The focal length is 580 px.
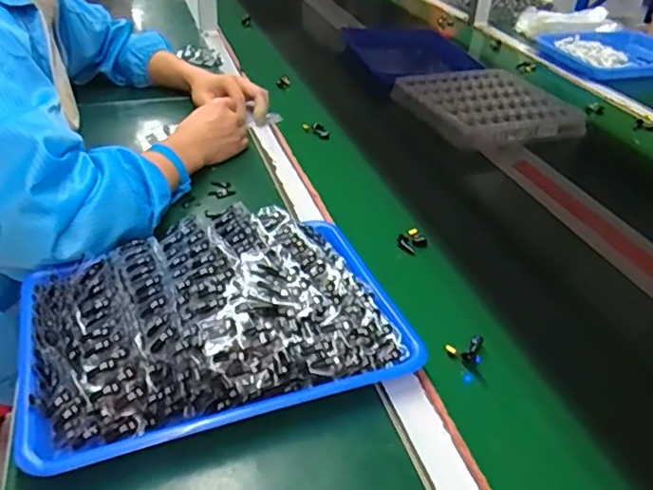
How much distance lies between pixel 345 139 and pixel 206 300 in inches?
29.07

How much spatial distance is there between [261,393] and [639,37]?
1357 millimetres

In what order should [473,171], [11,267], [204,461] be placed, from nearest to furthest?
[204,461]
[11,267]
[473,171]

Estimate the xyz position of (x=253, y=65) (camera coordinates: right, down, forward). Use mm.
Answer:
(-182, -450, 1450)

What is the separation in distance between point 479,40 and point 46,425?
1422 mm

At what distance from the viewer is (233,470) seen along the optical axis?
45.0 centimetres

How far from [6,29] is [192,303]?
0.389 metres

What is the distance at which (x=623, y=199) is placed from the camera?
1.953 metres

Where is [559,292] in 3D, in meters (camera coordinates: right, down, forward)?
(0.431, 0.089, 1.071)

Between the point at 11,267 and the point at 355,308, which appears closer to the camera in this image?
the point at 355,308

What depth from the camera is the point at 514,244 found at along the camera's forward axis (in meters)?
1.109

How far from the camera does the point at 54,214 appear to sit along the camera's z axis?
0.568 meters

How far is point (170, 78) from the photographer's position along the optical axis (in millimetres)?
1026

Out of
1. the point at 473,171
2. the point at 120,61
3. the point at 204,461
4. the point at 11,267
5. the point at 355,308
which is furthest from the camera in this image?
the point at 473,171

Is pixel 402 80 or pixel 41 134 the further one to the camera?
pixel 402 80

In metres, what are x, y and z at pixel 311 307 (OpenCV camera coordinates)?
(-0.012, 0.053, 0.490)

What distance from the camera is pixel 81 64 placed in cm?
101.3

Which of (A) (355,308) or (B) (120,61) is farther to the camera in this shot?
(B) (120,61)

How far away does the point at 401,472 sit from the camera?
0.456 meters

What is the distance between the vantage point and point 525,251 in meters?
1.095

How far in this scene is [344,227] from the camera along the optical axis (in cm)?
122.2

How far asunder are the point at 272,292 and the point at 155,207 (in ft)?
0.855

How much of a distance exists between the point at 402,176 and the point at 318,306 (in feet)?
2.379
